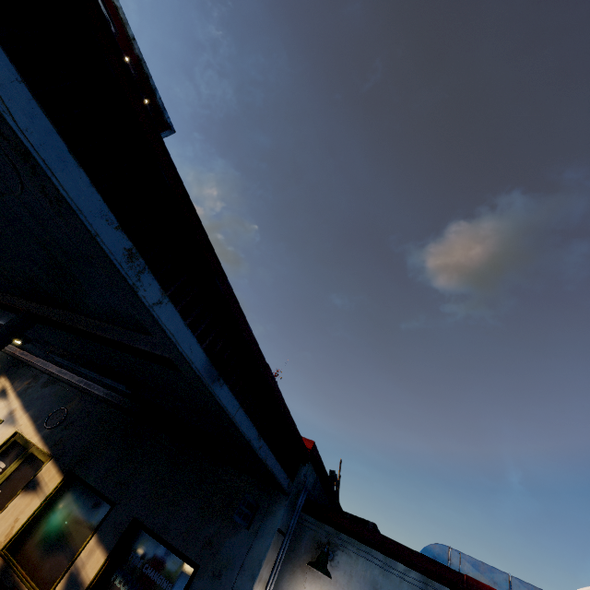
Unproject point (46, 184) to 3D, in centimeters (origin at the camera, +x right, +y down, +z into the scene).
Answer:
(-144, -64, 171)

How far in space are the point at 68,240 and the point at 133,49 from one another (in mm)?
2965

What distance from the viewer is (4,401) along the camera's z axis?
8930 millimetres

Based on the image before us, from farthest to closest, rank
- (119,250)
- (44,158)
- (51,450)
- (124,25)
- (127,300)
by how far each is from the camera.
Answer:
(51,450)
(124,25)
(127,300)
(119,250)
(44,158)

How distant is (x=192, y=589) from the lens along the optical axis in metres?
4.75

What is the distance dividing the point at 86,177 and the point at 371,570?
693cm

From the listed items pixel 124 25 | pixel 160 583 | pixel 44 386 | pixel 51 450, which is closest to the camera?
pixel 124 25

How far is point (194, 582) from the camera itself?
15.8 feet

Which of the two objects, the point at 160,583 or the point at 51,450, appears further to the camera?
the point at 51,450

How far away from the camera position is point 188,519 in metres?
5.51

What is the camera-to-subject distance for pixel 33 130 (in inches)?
61.9

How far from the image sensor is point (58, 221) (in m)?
2.62

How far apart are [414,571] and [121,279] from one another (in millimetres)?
6467

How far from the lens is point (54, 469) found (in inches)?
270

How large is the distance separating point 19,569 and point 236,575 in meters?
4.29

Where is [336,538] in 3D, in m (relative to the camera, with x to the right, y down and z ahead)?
(0.79, 4.58, 5.54)

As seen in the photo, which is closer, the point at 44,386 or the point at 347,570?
the point at 347,570

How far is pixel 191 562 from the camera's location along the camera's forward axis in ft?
16.4

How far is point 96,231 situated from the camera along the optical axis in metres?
1.91

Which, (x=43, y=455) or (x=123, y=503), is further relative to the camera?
(x=43, y=455)

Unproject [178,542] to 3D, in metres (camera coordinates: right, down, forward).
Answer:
(-2.08, 4.42, 5.27)

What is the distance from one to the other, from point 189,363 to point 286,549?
471 cm

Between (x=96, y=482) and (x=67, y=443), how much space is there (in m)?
1.63
